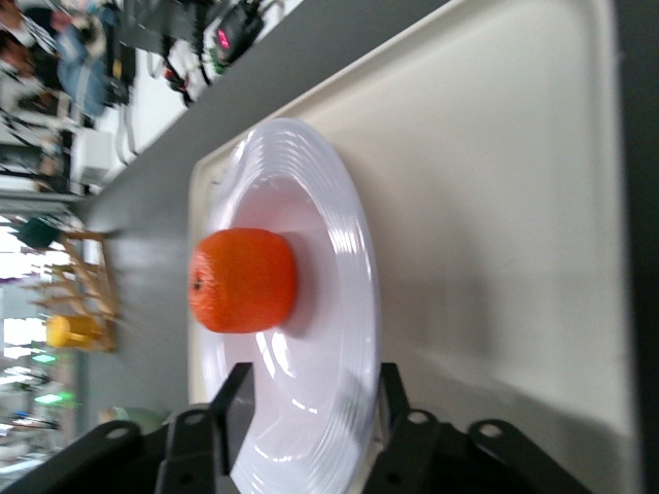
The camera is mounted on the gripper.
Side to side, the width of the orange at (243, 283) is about 6.4cm.
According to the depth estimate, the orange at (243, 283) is 22.3cm from the camera.
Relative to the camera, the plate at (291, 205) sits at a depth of 24.3cm.
